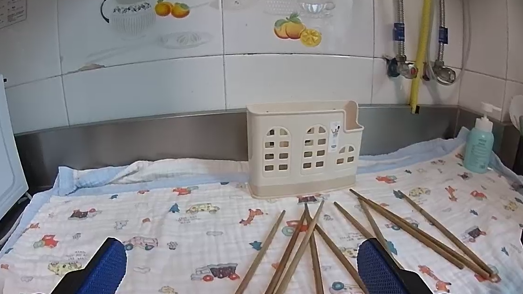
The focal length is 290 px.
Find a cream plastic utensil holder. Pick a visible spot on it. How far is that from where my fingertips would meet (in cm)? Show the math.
Where the fingertips would meet: pixel (241, 234), depth ≈ 13.1 cm
Cream plastic utensil holder: pixel (304, 147), depth ≈ 43.7 cm
Ahead = object depth - fingertip depth = 43.7 - 13.1 = 30.6 cm
Right of the fingertips ≈ 9.7 cm
Down from the fingertips ≈ -5.4 cm
Distance = √(ahead² + right² + down²) = √(30.6² + 9.7² + (-5.4)²) = 32.6 cm
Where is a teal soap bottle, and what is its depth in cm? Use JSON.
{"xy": [478, 147], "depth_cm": 49.0}
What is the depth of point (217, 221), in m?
0.406
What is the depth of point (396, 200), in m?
0.432
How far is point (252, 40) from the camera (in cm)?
51.8
